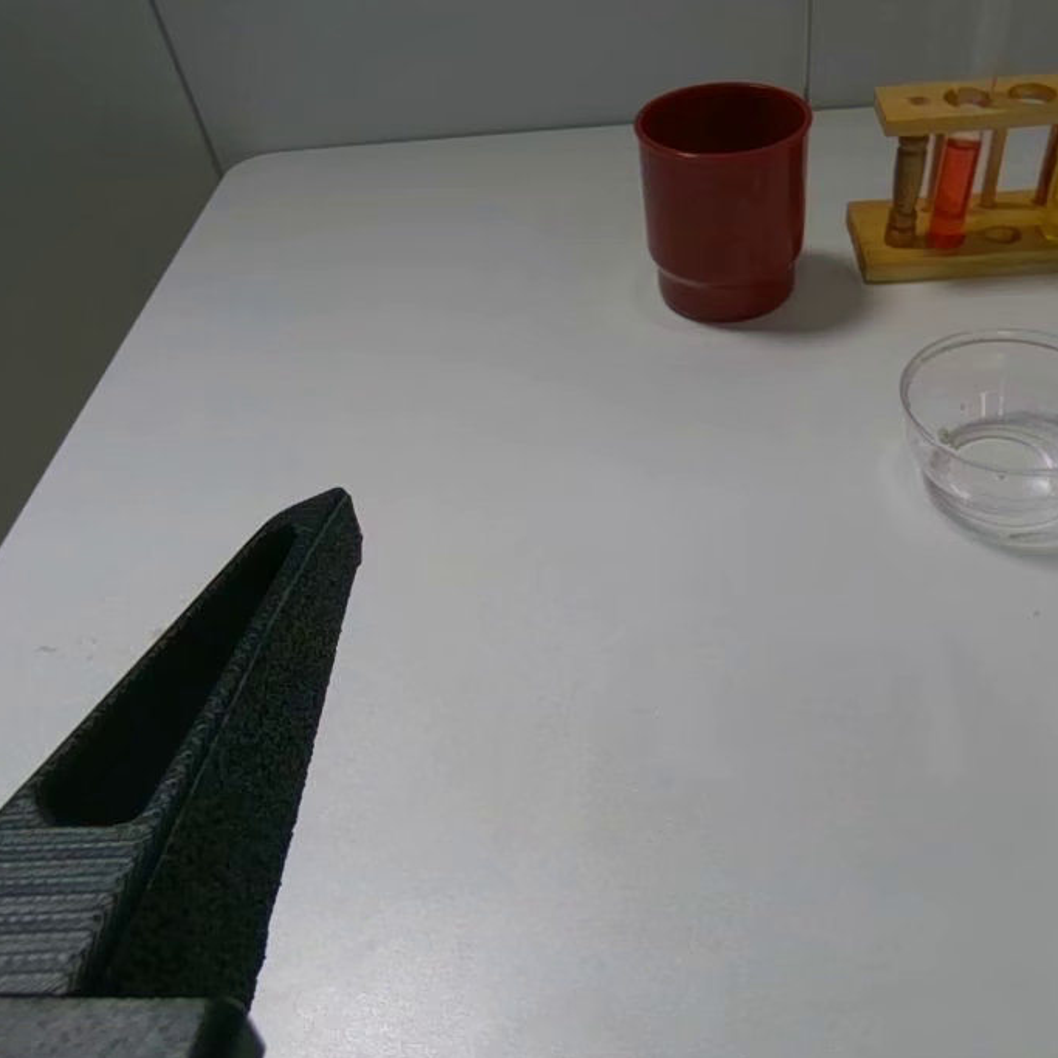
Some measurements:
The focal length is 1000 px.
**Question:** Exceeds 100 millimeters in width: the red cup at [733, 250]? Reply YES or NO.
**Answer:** NO.

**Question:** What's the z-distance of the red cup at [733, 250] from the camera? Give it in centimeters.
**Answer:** Close to 46.5 centimeters.

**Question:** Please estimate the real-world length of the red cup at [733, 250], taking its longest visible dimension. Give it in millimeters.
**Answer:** Around 115 millimeters, longest side.

